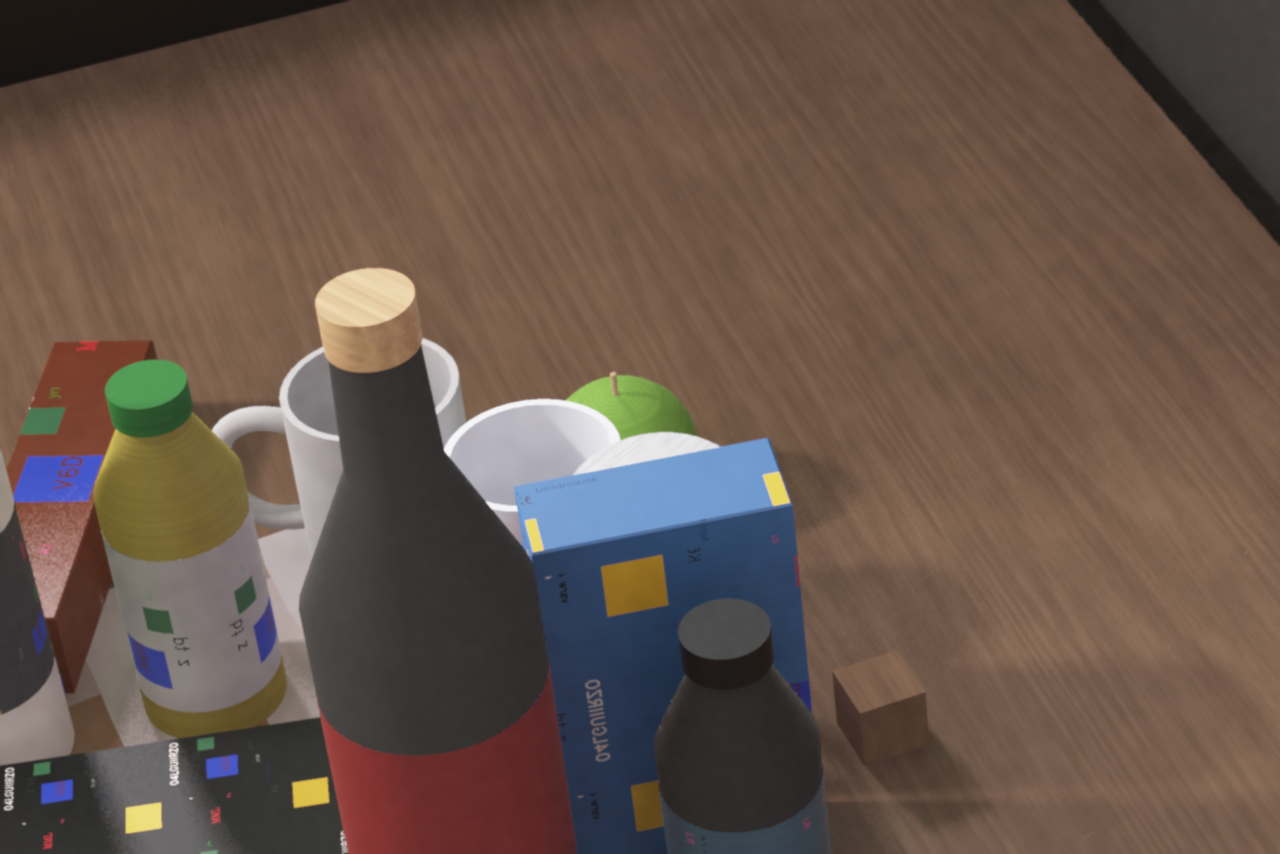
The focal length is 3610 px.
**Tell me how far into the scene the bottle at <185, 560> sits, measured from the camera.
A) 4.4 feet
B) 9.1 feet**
A)

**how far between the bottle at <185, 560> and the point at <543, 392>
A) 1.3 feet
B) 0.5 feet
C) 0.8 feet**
C)

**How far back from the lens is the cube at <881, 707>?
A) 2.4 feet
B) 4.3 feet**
B)

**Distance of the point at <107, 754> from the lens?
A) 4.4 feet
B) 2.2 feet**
A)

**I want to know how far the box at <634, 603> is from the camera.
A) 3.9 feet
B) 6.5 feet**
A)

